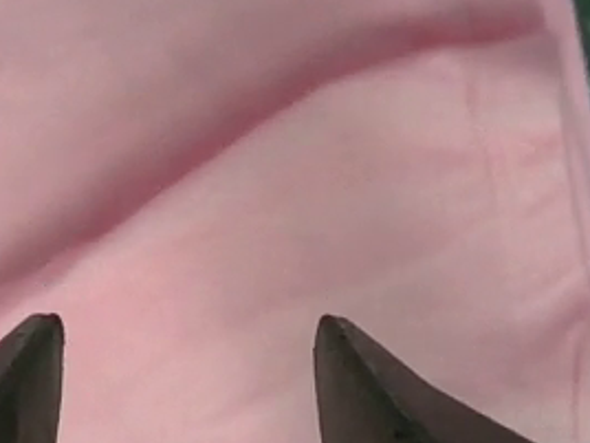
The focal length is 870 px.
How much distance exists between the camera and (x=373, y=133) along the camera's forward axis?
0.231 metres

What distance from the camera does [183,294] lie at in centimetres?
24.9

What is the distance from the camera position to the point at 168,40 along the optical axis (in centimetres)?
21.3

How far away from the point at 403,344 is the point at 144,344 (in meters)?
0.079

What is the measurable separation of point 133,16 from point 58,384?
10.0 cm

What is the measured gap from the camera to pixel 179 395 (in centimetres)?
26.7

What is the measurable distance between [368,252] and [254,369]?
2.04 inches

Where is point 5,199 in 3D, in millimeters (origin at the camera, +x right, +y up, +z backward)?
(-79, 6, -228)

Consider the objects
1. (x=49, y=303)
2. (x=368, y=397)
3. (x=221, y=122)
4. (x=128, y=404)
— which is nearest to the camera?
(x=368, y=397)

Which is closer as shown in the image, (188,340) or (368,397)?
(368,397)

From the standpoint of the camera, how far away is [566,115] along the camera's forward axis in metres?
0.235

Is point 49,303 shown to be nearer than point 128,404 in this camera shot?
Yes

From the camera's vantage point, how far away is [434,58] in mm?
223

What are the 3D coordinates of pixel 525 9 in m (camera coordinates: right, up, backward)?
(0.056, 0.052, -0.220)

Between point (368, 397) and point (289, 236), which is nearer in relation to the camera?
point (368, 397)

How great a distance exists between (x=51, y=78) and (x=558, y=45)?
0.128 metres

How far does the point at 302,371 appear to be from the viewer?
0.877ft

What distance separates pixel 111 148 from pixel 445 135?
3.49 inches

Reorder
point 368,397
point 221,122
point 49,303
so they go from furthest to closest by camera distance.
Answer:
point 49,303
point 221,122
point 368,397

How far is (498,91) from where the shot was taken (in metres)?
0.229

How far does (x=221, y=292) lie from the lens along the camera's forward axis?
0.250 meters

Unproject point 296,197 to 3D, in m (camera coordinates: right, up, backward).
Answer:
(0.000, 0.007, -0.238)
